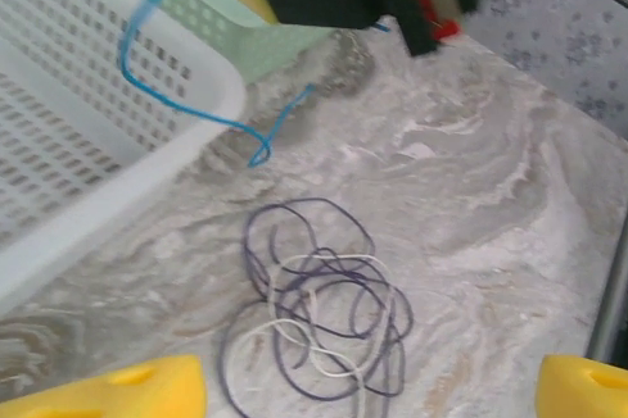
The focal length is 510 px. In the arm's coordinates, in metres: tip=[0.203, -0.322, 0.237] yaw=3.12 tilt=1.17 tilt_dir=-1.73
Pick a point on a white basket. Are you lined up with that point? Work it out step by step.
White basket: at (62, 151)
Going straight down, the gripper lands: below the image
Error right in the image ≈ -0.157 m
Error up in the image ≈ 0.210 m
Image right, in the arm's axes = (cos(yaw), sin(yaw)) = (cos(3.12), sin(3.12)) = (-1.000, 0.022)
Image up, in the arm's axes = (-sin(yaw), cos(yaw)) = (-0.022, -1.000)
Move = error right × image right + error up × image up = -0.157 × (-1.000, 0.022) + 0.210 × (-0.022, -1.000) = (0.152, -0.213) m
New position = tip + move = (0.203, -0.322) + (0.152, -0.213) = (0.355, -0.535) m
Length of the move = √(0.152² + (-0.213)²) = 0.262 m
Lined up (within 0.02 m)? 0.262 ≥ 0.02, so no
